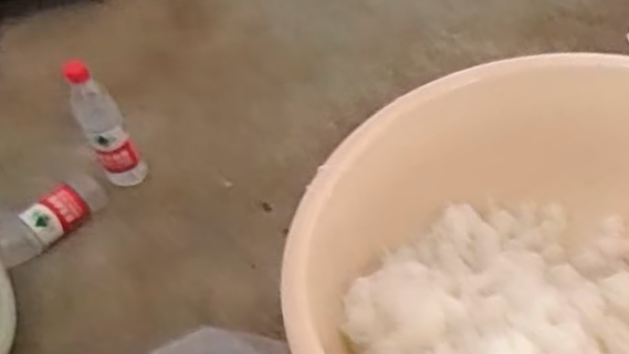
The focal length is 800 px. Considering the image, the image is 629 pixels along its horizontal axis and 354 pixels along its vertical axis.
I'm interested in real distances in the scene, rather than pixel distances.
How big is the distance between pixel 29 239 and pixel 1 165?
213 millimetres

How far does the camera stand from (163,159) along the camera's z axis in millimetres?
1386

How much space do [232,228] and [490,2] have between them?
0.71 m

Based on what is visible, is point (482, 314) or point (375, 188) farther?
point (375, 188)

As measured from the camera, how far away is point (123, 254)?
4.016ft

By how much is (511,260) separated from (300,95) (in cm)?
77.0

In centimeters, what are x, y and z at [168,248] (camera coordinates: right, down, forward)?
(-20.7, 10.6, 121.4)

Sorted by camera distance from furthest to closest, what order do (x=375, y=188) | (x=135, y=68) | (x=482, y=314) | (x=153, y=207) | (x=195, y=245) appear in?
(x=135, y=68)
(x=153, y=207)
(x=195, y=245)
(x=375, y=188)
(x=482, y=314)

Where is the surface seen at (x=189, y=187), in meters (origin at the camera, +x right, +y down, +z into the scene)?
(-0.194, 0.019, 1.336)

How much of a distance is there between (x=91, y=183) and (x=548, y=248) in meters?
0.82

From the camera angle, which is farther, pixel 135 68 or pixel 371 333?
pixel 135 68

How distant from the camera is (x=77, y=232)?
50.53 inches

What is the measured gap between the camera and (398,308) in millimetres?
662

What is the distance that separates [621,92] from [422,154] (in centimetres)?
18.8

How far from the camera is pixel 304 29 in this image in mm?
1634

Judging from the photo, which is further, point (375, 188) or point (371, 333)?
point (375, 188)

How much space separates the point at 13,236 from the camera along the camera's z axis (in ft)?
4.13

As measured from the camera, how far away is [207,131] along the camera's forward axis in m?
1.42

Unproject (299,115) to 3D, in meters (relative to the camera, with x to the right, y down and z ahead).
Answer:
(-0.021, -0.101, 1.381)

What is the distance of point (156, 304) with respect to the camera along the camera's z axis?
3.796 feet

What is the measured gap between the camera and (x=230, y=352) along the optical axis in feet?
1.81

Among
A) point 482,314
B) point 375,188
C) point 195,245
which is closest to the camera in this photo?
point 482,314

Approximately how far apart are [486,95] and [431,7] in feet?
3.15
